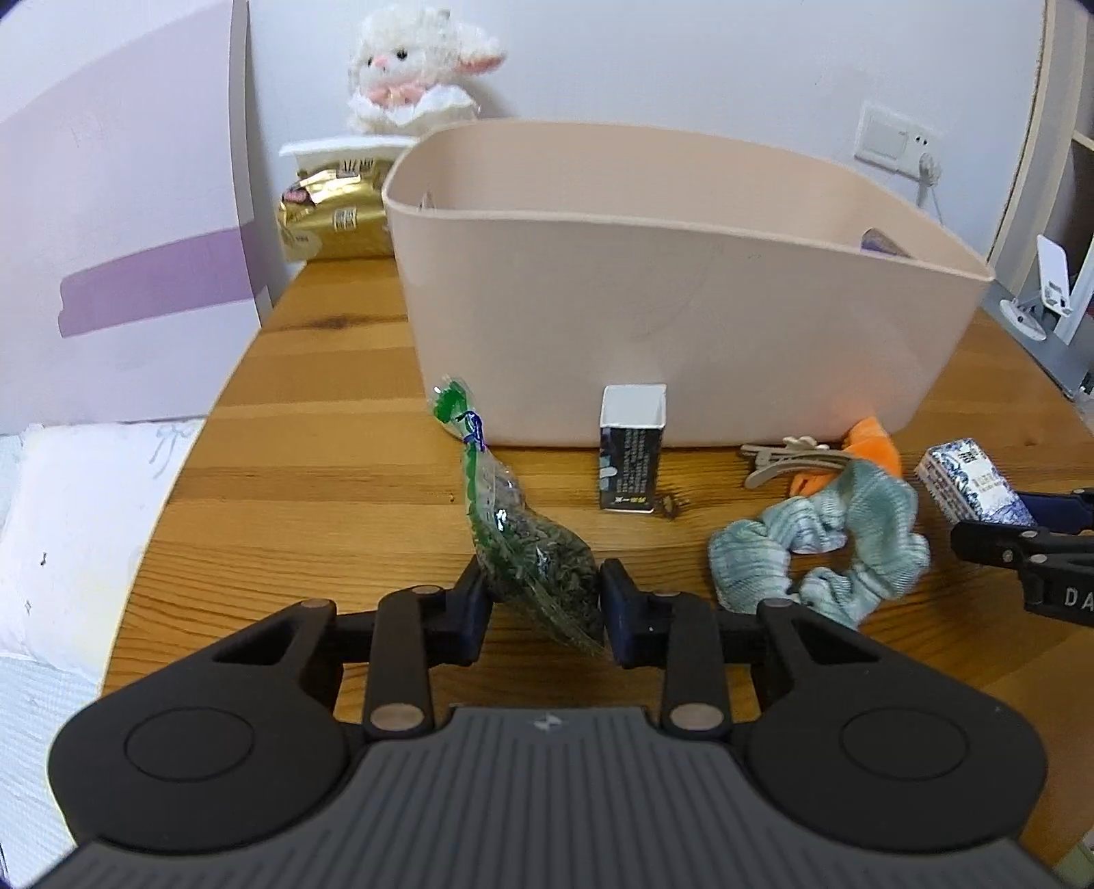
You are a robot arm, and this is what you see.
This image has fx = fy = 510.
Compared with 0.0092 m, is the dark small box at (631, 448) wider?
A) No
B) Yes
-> B
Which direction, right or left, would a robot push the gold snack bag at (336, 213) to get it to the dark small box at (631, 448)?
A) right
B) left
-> A
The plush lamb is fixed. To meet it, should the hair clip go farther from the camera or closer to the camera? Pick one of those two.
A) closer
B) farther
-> B
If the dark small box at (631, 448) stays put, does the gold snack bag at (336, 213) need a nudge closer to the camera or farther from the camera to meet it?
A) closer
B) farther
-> A
